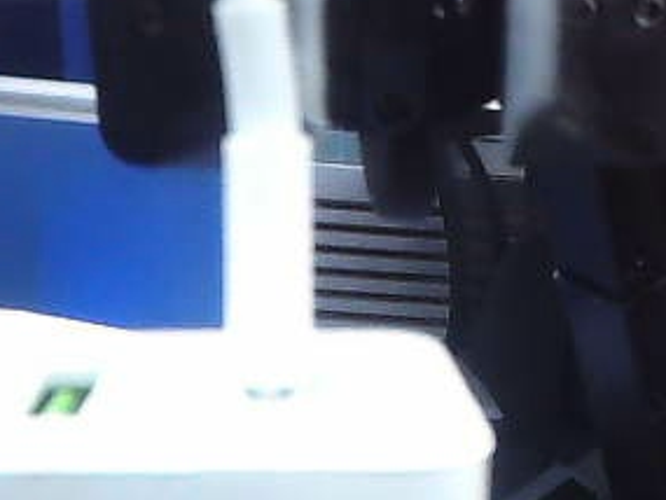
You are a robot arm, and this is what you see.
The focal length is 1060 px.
> Is the distance from the camera to the spot at (82, 246) smaller than the distance from the camera to the spot at (576, 272)?
No
> If you measured from the camera, would the spot at (636, 141) or the spot at (71, 101) be closer?
Going with the spot at (636, 141).
> The spot at (47, 167) — depth?
80.7 cm, roughly.
> What's the distance to the spot at (653, 125) from the camera position?
Its depth is about 16.6 cm.
> Using depth, how far is the spot at (71, 101) from the spot at (576, 272)?
It's about 55.1 cm.
> How far away does the spot at (202, 139) sit from the point where this was shot?
The camera is 16.9 cm from the spot at (202, 139).
